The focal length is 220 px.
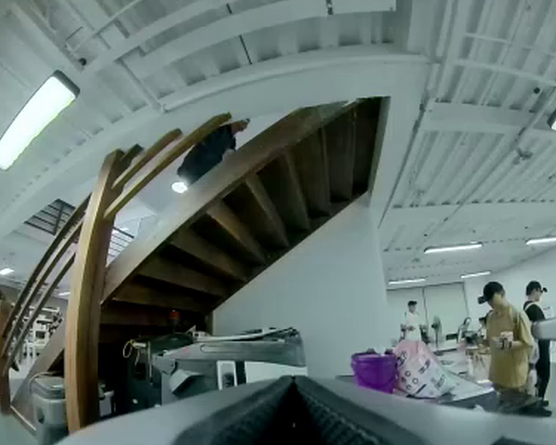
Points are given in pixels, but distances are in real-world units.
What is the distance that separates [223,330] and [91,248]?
58.22 inches

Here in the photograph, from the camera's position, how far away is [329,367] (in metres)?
1.77

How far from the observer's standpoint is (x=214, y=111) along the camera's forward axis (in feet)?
4.37

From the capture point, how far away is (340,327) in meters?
1.91

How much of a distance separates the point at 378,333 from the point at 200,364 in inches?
68.97

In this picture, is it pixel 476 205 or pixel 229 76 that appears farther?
pixel 476 205

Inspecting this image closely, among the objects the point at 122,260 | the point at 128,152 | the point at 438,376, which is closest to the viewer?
the point at 438,376

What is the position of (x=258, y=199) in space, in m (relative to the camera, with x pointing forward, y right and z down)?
(1.456, -0.124, -0.150)

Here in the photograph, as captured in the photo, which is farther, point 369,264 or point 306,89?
point 369,264

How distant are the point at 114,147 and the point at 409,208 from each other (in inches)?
130.79

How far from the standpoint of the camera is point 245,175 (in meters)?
1.22

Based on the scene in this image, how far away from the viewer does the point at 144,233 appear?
1.22 meters

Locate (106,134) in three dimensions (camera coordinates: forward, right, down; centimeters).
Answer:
(151.7, -133.2, -74.2)

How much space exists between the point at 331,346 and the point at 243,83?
215.9cm

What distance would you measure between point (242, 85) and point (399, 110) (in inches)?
37.58

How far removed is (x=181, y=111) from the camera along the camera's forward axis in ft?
4.30

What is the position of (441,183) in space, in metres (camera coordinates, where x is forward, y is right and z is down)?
(2.299, 1.892, -0.533)

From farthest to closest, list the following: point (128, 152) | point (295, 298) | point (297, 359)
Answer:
point (295, 298)
point (128, 152)
point (297, 359)

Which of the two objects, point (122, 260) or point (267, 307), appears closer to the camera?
point (122, 260)

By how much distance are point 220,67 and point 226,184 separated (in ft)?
2.59

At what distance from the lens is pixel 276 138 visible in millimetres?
1258

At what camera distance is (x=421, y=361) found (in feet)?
2.00

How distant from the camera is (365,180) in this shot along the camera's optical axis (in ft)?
7.47
